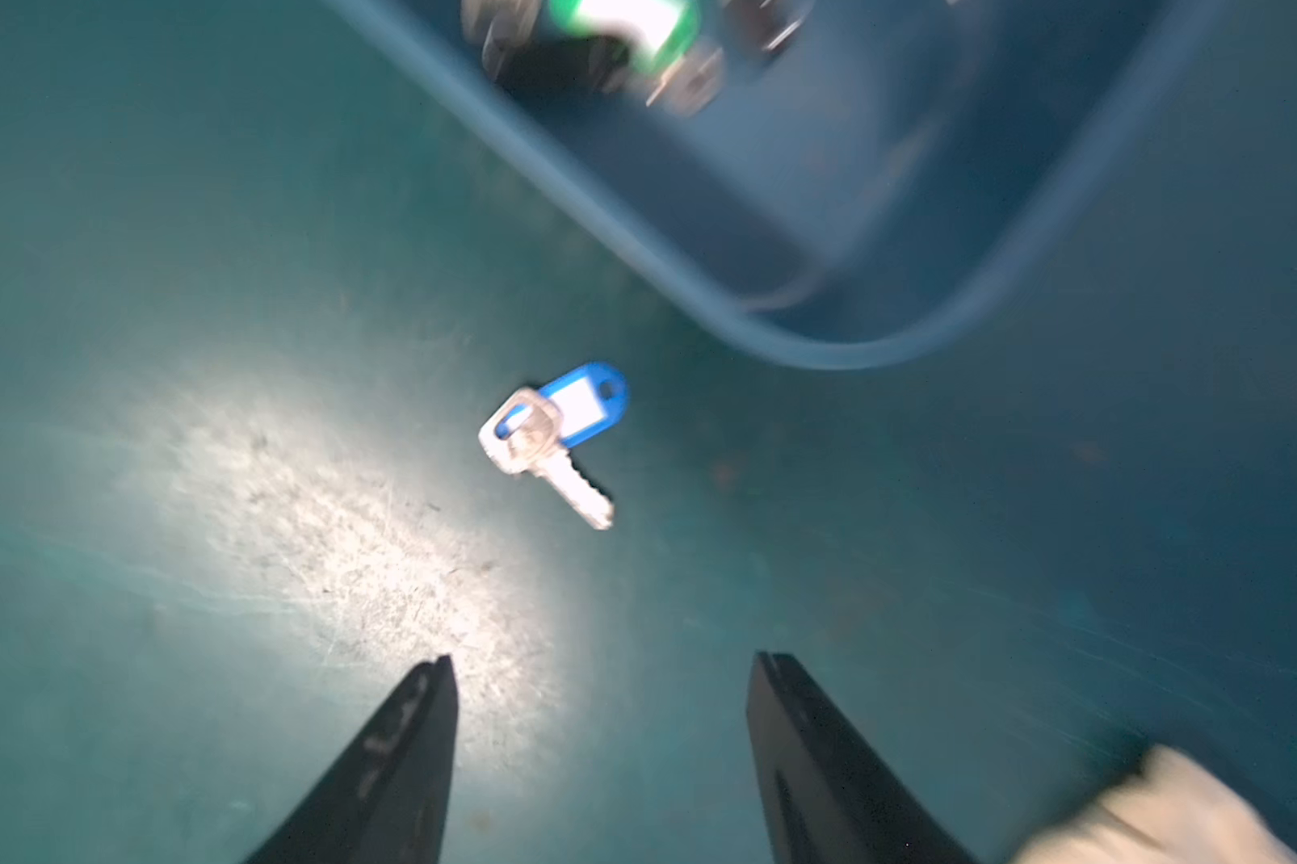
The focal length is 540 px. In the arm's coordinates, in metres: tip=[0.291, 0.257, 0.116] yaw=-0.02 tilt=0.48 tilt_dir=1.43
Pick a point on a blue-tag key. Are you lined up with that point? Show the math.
Blue-tag key: pixel (585, 393)
Spot straight below the gripper: (586, 553)
Error right in the picture ~ -0.001 m
Error up in the picture ~ 0.055 m
Picture right, in the arm's axes = (cos(yaw), sin(yaw)) = (cos(-0.02), sin(-0.02)) = (1.000, -0.020)
Picture up, in the arm's axes = (-sin(yaw), cos(yaw)) = (0.020, 1.000)
Move = error right * picture right + error up * picture up = -0.001 * (1.000, -0.020) + 0.055 * (0.020, 1.000) = (0.000, 0.055) m
Goal = tip + move = (0.291, 0.257) + (0.000, 0.055) = (0.291, 0.312) m
Length of the move = sqrt(0.000**2 + 0.055**2) = 0.055 m
Lined up (within 0.02 m)? 0.055 >= 0.02, so no
